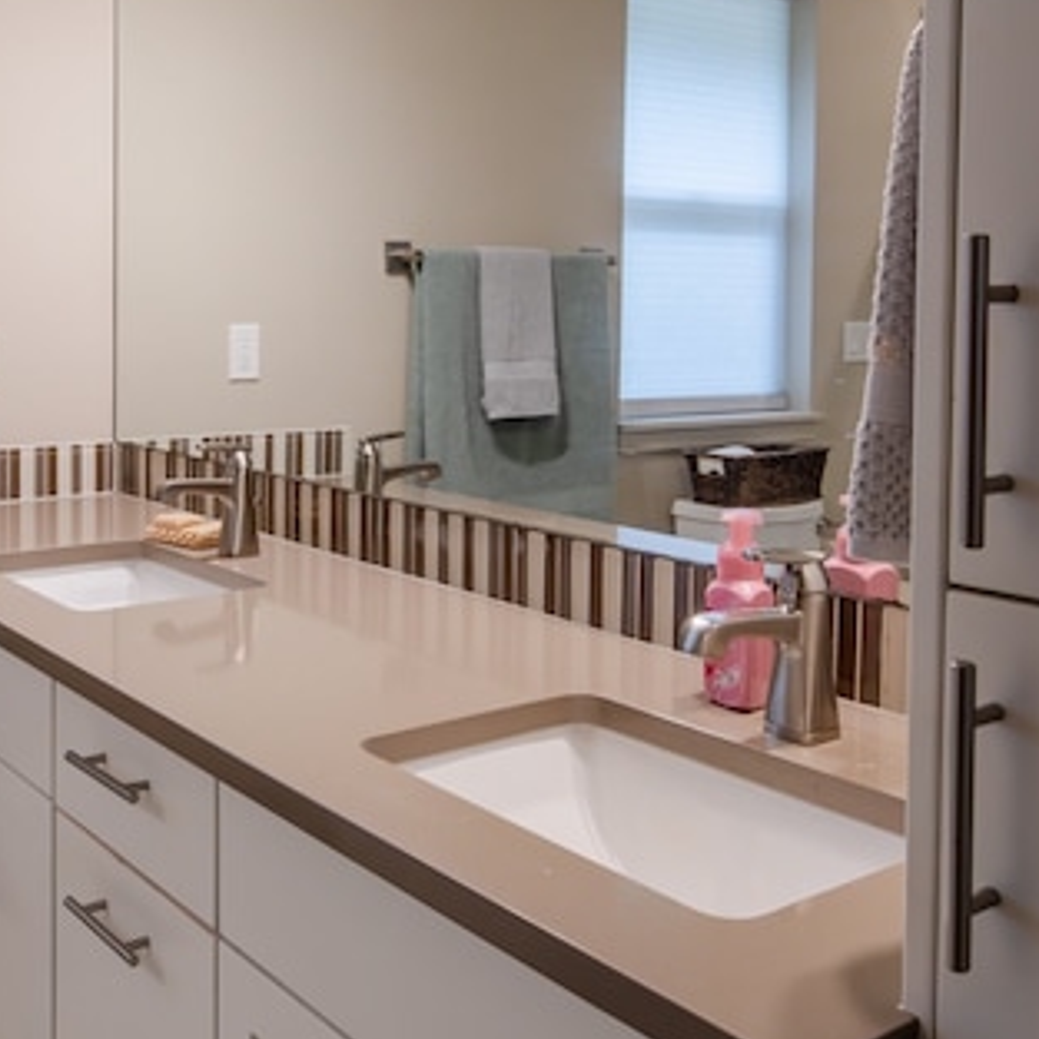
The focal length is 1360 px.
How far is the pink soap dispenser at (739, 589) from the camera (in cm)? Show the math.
Edge pixels: (741, 510), (738, 713)
Physical span ≈ 19.5 cm
Apparent span = √((741 − 738)² + (713 − 510)²) = 203 px
Distance from the camera = focal length × physical span / apparent span = 1360 × 19.5 / 203 = 130.6 cm
